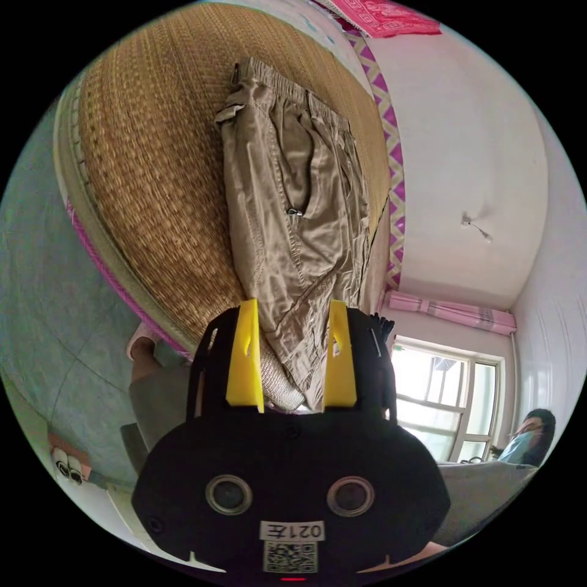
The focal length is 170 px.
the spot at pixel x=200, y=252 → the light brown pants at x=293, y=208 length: 13.1 cm
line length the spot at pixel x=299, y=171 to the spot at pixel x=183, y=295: 19.4 cm
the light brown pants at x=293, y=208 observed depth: 20.2 cm
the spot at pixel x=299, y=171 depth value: 18.4 cm
